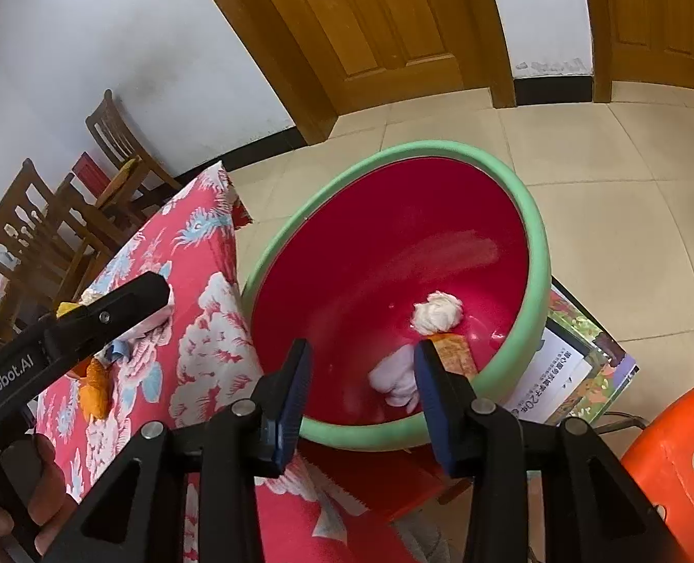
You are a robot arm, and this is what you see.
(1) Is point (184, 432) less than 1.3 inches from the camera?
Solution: no
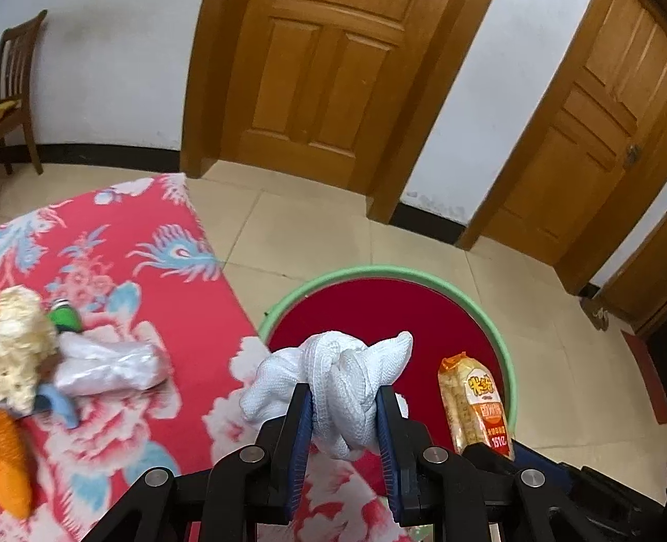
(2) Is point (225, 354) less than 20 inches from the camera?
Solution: yes
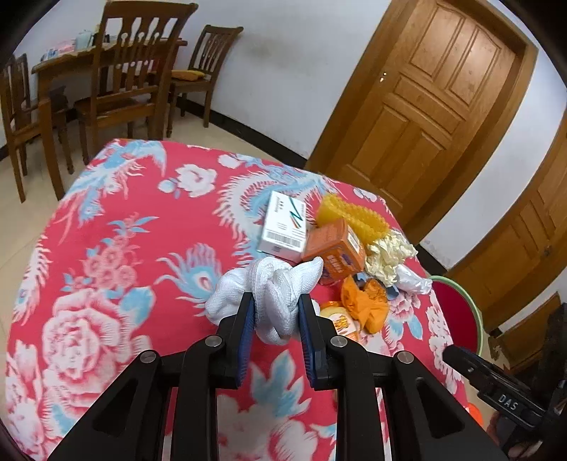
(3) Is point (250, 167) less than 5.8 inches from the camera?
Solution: no
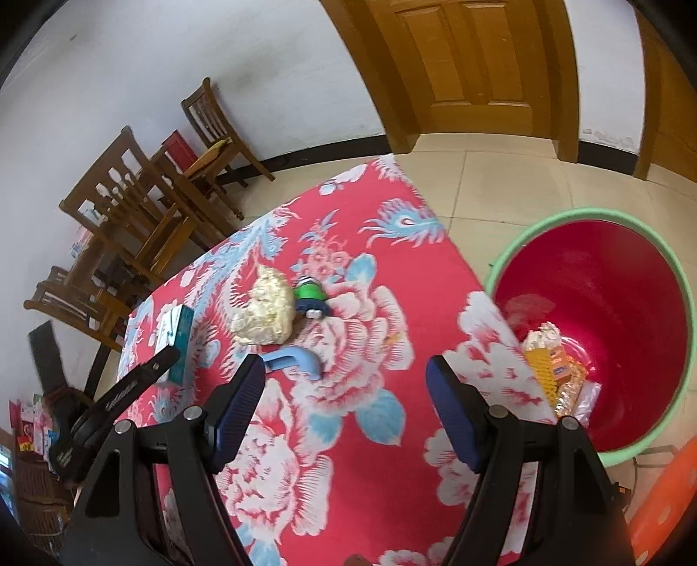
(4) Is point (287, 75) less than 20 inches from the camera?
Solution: no
